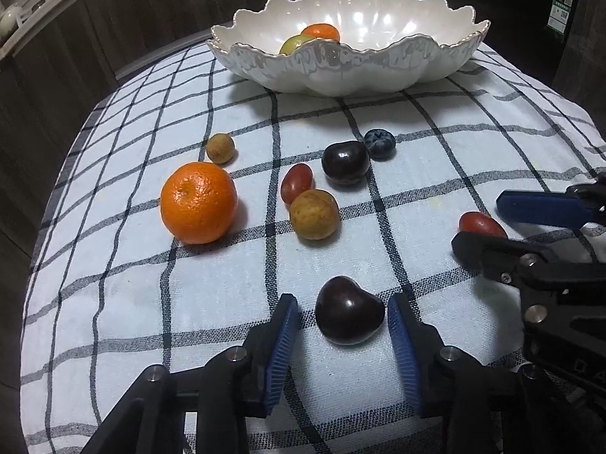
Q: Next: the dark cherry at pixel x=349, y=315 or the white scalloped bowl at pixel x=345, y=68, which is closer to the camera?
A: the dark cherry
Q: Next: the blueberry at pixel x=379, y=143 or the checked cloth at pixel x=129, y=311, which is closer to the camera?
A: the checked cloth
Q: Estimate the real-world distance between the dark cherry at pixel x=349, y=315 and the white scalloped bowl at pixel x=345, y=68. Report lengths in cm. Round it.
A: about 15cm
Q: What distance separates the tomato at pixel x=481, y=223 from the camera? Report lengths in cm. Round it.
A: about 13cm
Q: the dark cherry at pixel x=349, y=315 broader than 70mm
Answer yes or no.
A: no
